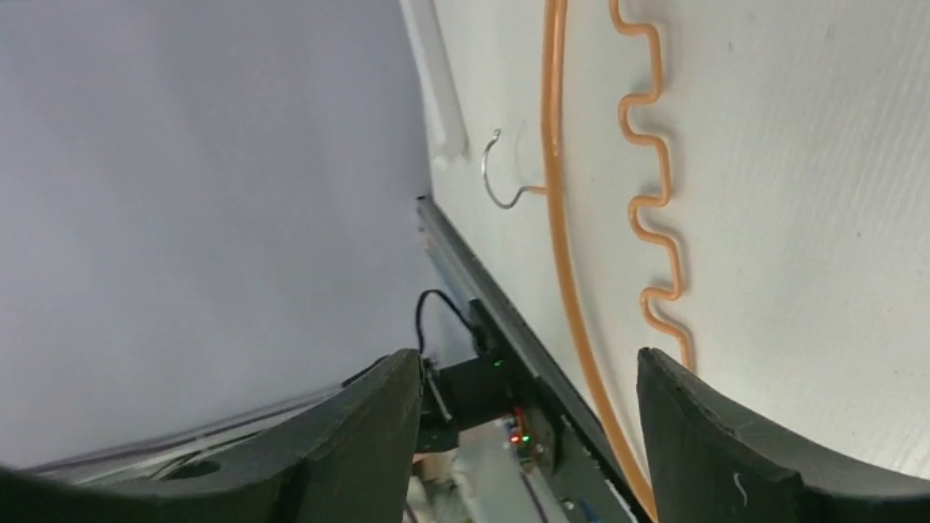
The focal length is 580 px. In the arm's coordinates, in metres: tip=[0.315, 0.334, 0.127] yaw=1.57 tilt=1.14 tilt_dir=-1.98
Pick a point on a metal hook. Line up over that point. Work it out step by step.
Metal hook: pixel (526, 189)
Where the gripper would land: (837, 265)
Gap right in the picture ~ -0.223 m
Gap up in the picture ~ -0.044 m (as if seen from straight overhead; perspective puts the point's pixel above the landing spot)
Picture right, in the arm's axes = (cos(yaw), sin(yaw)) = (cos(1.57), sin(1.57)) = (0.001, 1.000)
Picture up, in the arm's axes = (-sin(yaw), cos(yaw)) = (-1.000, 0.001)
Move = gap right * picture right + gap up * picture up = -0.223 * (0.001, 1.000) + (-0.044) * (-1.000, 0.001) = (0.044, -0.223) m
New position = tip + move = (0.315, 0.334) + (0.044, -0.223) = (0.359, 0.111) m
Distance to move = sqrt(0.044**2 + (-0.223)**2) = 0.227 m
Lined up already (within 0.02 m)? 0.227 >= 0.02, so no
